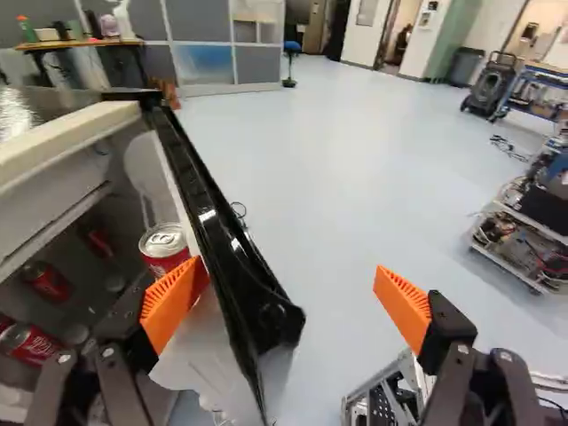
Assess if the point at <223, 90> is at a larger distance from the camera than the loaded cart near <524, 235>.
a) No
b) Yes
b
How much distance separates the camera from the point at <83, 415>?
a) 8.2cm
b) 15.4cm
a
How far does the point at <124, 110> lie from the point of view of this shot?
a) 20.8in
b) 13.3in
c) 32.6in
b
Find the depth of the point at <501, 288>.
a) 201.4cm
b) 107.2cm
b
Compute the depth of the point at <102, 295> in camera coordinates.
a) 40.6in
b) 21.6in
b
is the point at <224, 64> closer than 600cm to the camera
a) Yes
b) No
a
